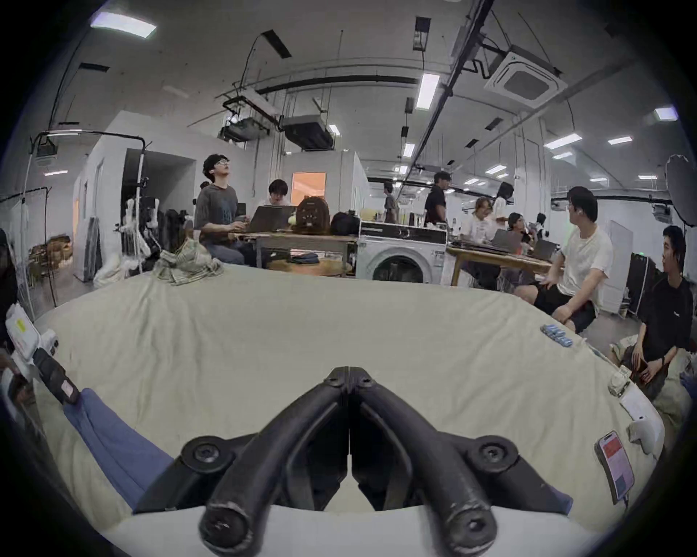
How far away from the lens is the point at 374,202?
24.394 feet

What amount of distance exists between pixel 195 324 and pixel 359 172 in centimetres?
704.1

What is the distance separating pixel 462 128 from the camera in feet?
17.353

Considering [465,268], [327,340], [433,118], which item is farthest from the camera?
[433,118]

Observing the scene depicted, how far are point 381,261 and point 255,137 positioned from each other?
6.094 m

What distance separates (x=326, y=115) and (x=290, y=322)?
7.305 meters

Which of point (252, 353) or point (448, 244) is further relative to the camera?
point (448, 244)

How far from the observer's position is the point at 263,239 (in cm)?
160.0

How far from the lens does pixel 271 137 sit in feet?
16.320

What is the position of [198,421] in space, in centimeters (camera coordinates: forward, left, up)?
(18.8, 20.5, -19.5)

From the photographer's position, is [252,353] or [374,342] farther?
[374,342]

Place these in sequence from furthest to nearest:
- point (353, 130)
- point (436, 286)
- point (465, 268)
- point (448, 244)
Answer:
point (353, 130), point (465, 268), point (448, 244), point (436, 286)

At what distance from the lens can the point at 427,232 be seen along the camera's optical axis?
124.4 cm

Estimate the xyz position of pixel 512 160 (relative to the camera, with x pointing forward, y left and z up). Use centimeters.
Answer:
(449.1, -524.4, 380.7)

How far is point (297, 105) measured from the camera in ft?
15.983

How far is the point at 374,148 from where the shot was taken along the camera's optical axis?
6.560m

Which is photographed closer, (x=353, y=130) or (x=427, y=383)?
(x=427, y=383)

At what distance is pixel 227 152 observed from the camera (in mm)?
4309

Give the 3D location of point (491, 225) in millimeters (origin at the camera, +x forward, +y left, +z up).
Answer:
(1797, -1515, 565)

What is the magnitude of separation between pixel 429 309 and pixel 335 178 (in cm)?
606.9

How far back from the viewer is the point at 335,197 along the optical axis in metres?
5.955

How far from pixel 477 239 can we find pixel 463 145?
723.7cm

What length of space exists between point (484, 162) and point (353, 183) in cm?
514.2
